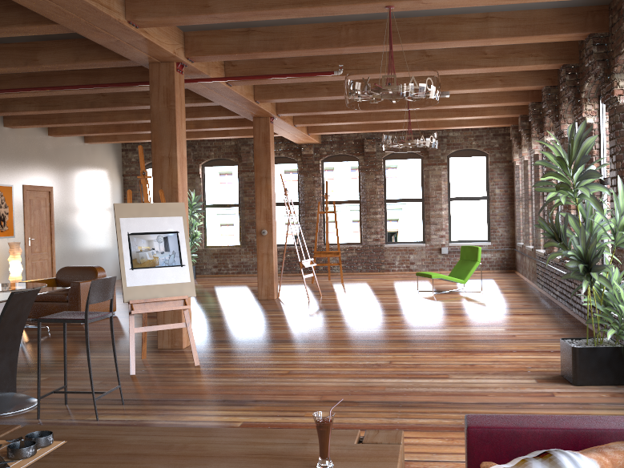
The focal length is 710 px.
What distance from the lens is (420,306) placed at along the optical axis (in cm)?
1056

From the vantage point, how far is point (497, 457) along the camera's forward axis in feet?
8.52

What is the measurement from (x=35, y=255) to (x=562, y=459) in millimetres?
13048

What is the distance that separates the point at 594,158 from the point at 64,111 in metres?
7.84

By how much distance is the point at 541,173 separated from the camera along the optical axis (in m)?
12.5

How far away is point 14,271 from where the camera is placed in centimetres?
1192

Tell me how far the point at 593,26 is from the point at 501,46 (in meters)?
1.65

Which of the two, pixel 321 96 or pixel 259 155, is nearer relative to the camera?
pixel 321 96

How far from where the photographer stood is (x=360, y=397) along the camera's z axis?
5.40m

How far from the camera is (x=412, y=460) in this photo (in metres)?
4.00

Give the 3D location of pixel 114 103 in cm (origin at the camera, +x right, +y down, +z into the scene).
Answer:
(-298, -197, 1086)

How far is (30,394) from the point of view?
589 cm

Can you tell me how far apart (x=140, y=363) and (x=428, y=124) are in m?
9.11

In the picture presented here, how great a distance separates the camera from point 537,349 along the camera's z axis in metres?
7.01

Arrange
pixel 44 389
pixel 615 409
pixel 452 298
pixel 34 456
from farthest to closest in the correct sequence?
1. pixel 452 298
2. pixel 44 389
3. pixel 615 409
4. pixel 34 456

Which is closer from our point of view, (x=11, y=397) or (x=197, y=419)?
(x=197, y=419)

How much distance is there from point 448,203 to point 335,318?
758cm

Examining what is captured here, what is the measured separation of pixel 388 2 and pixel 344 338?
3813mm

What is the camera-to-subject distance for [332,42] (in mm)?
7325

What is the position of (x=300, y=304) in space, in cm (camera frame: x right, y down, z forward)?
(-17, 112, 1121)

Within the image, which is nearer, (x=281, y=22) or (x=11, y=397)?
(x=11, y=397)

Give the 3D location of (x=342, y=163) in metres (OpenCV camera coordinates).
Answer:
(0.73, -1.68, 16.81)

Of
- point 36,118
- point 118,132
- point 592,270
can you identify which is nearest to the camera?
point 592,270
